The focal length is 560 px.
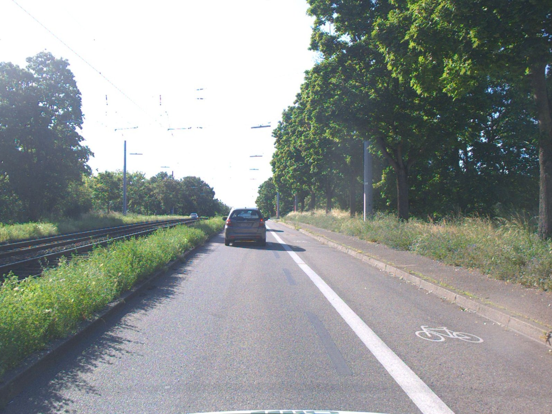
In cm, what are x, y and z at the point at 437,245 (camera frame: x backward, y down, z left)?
(-1527, 100, -440)

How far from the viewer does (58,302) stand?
20.4 ft

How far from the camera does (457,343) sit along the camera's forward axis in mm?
6637

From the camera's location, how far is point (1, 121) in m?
43.9

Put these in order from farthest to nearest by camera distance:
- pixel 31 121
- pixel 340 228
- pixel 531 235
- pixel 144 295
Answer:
pixel 31 121 > pixel 340 228 > pixel 531 235 > pixel 144 295

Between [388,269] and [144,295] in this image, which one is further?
[388,269]

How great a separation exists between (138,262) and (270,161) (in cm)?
6230

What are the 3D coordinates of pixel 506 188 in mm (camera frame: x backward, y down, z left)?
(-29456, -911, -12122)

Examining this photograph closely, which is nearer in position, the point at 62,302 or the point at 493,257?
the point at 62,302

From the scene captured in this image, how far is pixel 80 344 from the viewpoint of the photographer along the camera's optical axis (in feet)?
19.6

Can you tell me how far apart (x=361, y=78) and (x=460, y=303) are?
562 inches

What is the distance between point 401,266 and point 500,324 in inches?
234

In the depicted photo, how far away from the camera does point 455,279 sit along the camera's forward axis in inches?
446

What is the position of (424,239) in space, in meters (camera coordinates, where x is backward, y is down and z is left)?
(-16.98, 0.95, -4.50)

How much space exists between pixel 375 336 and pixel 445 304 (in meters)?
3.08

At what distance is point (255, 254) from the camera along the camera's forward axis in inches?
711

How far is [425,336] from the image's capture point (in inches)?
271

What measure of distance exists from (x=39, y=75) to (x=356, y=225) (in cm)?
3139

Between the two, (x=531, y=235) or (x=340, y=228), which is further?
(x=340, y=228)

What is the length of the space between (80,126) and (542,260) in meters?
44.5

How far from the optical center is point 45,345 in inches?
211

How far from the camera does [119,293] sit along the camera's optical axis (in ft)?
28.0

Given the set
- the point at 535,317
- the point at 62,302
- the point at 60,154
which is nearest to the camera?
the point at 62,302
